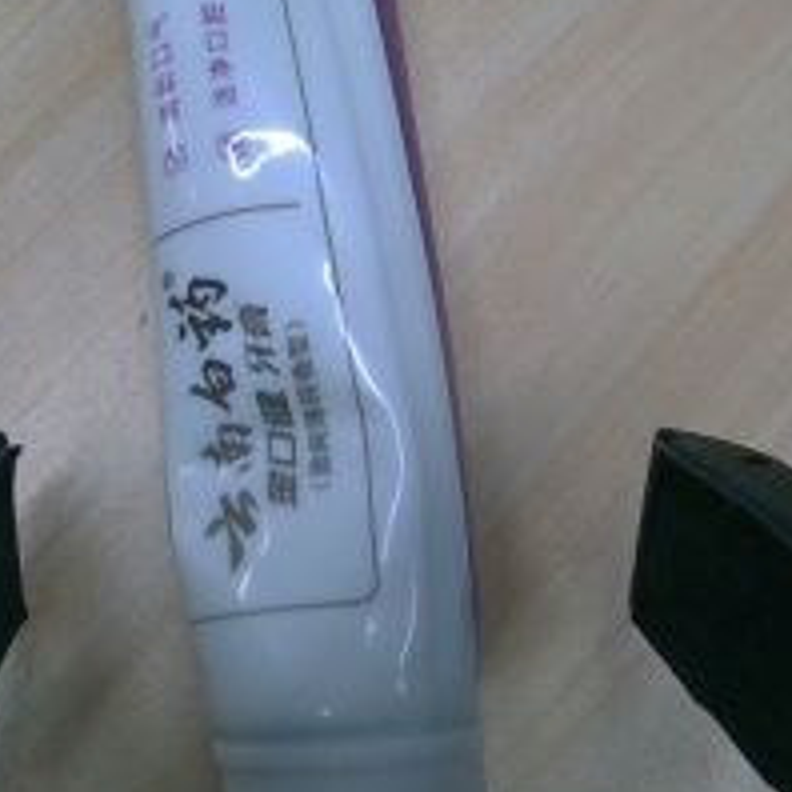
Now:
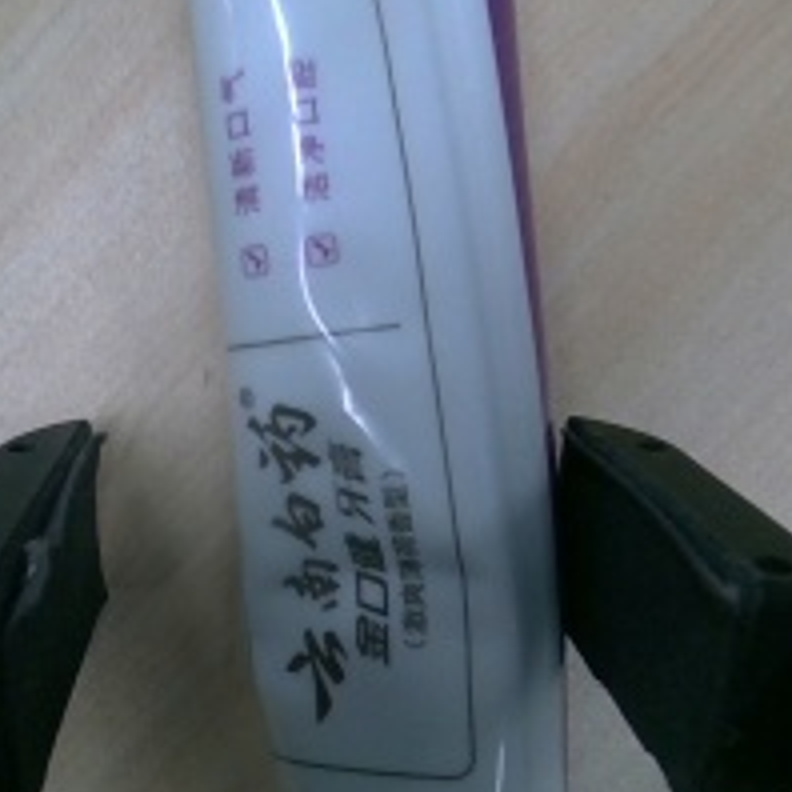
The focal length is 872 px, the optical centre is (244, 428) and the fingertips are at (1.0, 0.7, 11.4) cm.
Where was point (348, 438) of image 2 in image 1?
[255, 298]
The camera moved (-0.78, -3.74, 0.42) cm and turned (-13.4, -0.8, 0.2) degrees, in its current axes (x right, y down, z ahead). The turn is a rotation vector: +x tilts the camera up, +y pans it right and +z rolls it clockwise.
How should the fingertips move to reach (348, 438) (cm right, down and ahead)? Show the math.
Match in image 1: (255, 298)
Lens distortion: small
Without the rotation = (255, 298) rotated by (13.4, 0.8, -0.2) degrees = (268, 78)
Parallax in y = 78 - 438 = -360 px
Pixels from centre = 78 - 428 = -350 px
Depth = (focal length × move down - pixels from centre × move ahead) / parallax = (872 × (-3.74) - (-350) × 0.42) / (-360) = (-3261.28 - (-147)) / (-360) = -3114.28 / (-360) = 8.7 cm
Right of the camera = (x - centre x) × depth / focal length = (348 - 244) × 8.7 / 872 = 1.0 cm
Down from the camera = (y - centre y) × depth / focal length = (438 - 428) × 8.7 / 872 = 0.1 cm
Offset = (right, down, depth) - fingertips = (1.0, 0.1, 8.7) - (1.0, 0.7, 11.4) = (0.0, -0.6, -2.7) cm
Between the fingers? maybe
